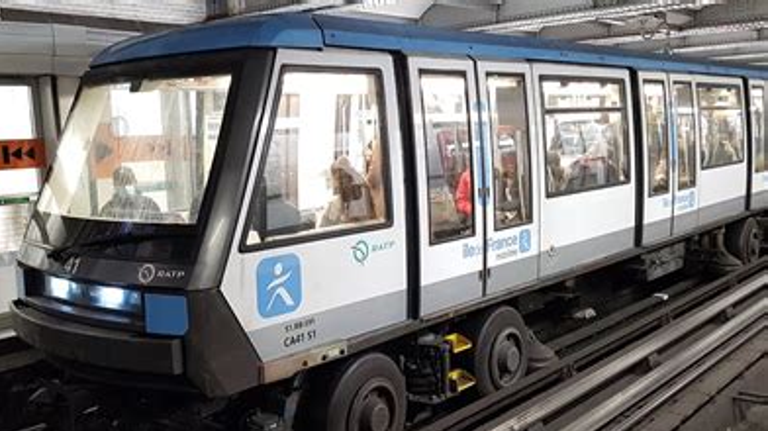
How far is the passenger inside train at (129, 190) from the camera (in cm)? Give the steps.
Edge pixels: (99, 212), (161, 212)
Physical span ≈ 32.9 cm
Span in the image = 161 - 99 = 62 px
Focal length ≈ 790 px
Depth = focal length * physical span / span in the image = 790 * 32.9 / 62 = 419.2 cm
